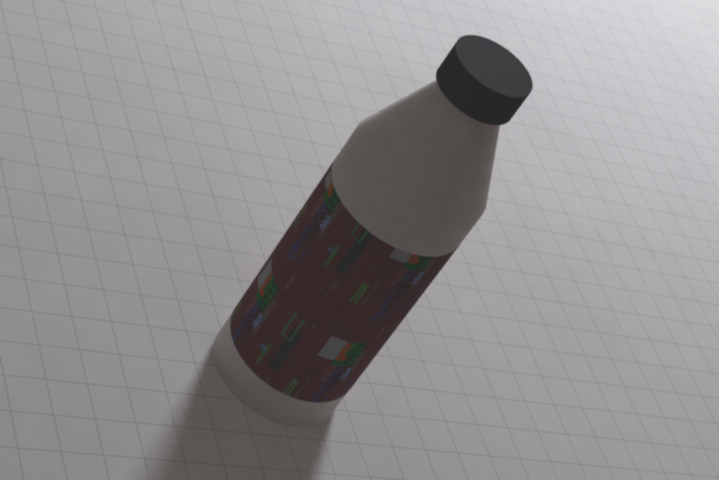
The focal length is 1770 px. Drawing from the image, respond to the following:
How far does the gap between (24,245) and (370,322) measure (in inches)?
5.34

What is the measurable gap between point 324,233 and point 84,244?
11.2 cm

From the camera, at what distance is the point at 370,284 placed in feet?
2.025

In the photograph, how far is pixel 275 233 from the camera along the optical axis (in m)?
0.742

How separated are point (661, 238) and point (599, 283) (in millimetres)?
73

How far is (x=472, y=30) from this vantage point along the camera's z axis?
94.9 cm

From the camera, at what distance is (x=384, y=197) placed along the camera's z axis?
1.958 ft

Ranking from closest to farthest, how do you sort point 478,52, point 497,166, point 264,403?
1. point 478,52
2. point 264,403
3. point 497,166

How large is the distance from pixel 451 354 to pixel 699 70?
0.380 meters

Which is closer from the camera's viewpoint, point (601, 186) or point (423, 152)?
point (423, 152)

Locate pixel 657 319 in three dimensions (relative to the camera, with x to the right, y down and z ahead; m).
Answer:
(0.142, 0.038, 0.841)

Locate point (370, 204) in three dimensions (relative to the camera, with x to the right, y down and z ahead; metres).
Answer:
(0.004, -0.012, 0.601)

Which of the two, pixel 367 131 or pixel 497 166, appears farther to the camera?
pixel 497 166

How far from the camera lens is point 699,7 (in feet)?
3.662

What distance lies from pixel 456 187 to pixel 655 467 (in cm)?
22.1

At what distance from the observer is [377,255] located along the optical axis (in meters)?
0.609

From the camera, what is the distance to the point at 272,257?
64.6cm

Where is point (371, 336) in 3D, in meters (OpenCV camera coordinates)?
(0.004, 0.035, 0.637)

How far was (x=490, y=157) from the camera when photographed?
0.602 m

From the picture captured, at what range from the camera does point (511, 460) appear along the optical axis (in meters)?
0.715

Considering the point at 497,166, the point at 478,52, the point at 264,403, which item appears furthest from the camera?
the point at 497,166

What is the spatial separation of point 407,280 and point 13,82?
20.7cm
